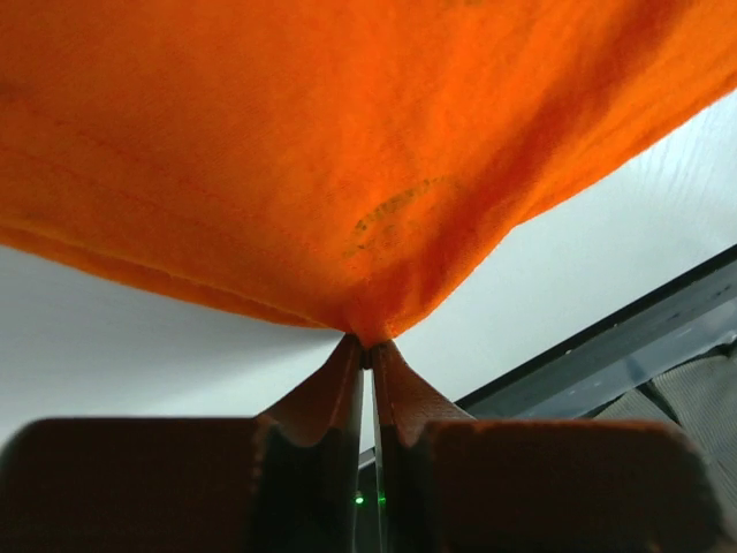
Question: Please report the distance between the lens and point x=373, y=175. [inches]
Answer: 3.8 inches

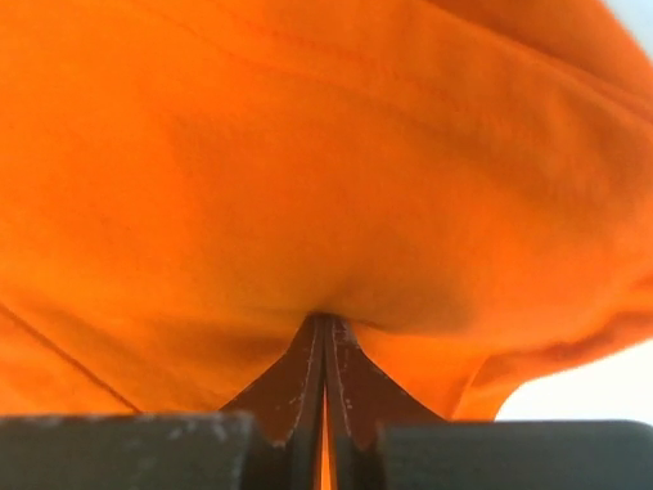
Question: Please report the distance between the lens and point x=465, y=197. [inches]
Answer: 5.1 inches

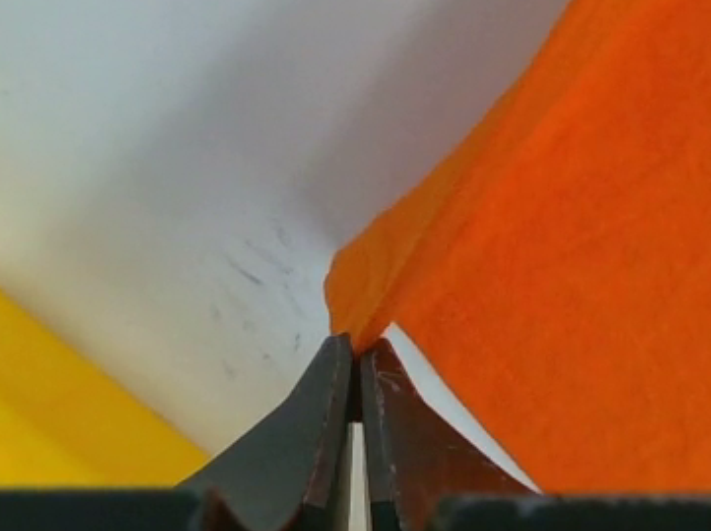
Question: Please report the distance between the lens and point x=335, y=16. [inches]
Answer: 9.5 inches

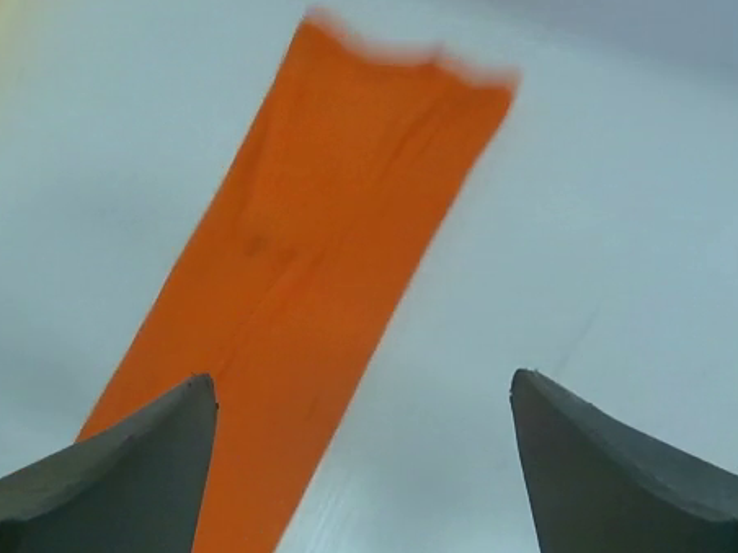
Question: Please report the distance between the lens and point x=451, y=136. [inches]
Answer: 22.6 inches

